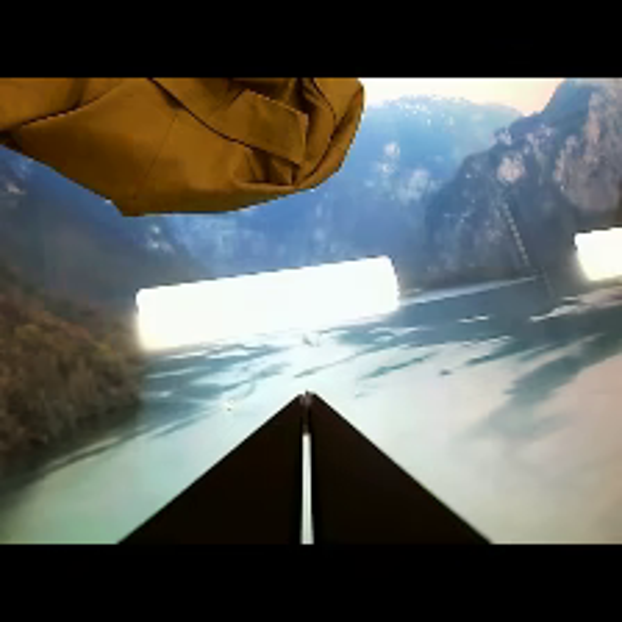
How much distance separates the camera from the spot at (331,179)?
It's 61.5 cm away.

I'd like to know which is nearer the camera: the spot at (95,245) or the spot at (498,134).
That's the spot at (95,245).

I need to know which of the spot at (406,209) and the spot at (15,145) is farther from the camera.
That's the spot at (406,209).

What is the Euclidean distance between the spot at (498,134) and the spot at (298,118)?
Somewhere around 23.2 cm.

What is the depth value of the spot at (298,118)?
Depth: 57.3 cm.

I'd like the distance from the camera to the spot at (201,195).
Depth: 54.9 cm.

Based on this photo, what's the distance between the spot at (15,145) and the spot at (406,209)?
Best guess: 34.3 cm.

